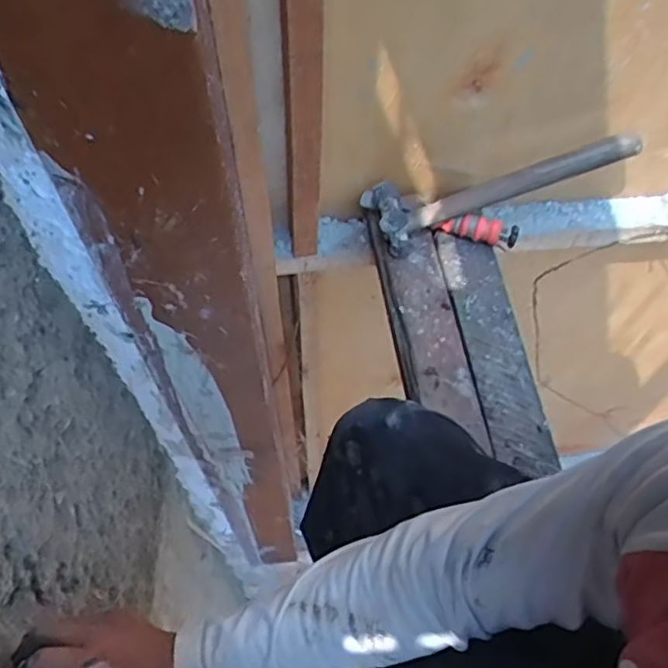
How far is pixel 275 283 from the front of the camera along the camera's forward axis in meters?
0.89

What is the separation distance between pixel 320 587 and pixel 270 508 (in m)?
0.97

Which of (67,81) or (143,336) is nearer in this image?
(67,81)

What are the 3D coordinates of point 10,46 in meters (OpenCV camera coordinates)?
(-0.224, -0.200, 0.428)

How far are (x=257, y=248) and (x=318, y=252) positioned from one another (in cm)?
8.5

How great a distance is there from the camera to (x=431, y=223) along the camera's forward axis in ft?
2.53

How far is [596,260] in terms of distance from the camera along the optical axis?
3.300 feet

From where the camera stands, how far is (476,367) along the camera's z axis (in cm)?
72.3

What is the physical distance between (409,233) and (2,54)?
0.48 m

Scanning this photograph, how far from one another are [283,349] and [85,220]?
0.54 metres

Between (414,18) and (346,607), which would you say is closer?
(346,607)

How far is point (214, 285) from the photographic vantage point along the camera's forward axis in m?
0.69

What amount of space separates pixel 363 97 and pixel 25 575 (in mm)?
584

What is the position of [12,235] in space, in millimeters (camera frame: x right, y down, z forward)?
(-288, -89, 555)

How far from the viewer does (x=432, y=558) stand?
1.502 ft

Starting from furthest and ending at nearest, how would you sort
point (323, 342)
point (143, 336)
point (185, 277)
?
point (323, 342) → point (143, 336) → point (185, 277)

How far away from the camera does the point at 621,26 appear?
60.4cm

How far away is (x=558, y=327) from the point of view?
123.1 centimetres

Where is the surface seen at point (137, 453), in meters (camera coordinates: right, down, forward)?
(-0.286, 0.174, 0.898)

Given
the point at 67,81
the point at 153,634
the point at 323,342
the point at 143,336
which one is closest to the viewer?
the point at 67,81

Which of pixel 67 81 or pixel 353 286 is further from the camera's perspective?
pixel 353 286

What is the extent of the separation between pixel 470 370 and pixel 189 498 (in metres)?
0.78

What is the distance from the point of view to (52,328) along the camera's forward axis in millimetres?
634
